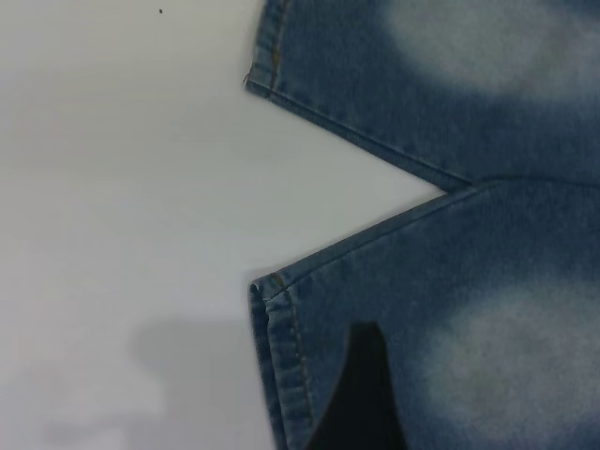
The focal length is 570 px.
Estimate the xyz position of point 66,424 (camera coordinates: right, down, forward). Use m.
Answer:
(-0.119, 0.096, 0.287)

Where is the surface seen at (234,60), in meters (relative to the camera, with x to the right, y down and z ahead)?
(-0.041, -0.098, 0.329)

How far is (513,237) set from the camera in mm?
327

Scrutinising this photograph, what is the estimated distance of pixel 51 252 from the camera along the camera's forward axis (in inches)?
12.03

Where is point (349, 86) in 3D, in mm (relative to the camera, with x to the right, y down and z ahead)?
(24, -83, 330)

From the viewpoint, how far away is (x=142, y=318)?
0.30 m

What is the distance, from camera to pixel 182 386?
29.7cm

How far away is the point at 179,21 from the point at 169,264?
0.14 metres

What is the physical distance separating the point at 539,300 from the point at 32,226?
0.28 metres

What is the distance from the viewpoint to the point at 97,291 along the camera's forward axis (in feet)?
1.00

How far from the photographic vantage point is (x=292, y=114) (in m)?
0.33

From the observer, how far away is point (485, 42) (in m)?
0.35

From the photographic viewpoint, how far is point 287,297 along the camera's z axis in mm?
307

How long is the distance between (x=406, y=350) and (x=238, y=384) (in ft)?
0.30

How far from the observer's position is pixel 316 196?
324mm

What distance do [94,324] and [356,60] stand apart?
205mm

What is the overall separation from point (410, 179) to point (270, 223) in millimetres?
85

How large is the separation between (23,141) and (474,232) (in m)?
0.25
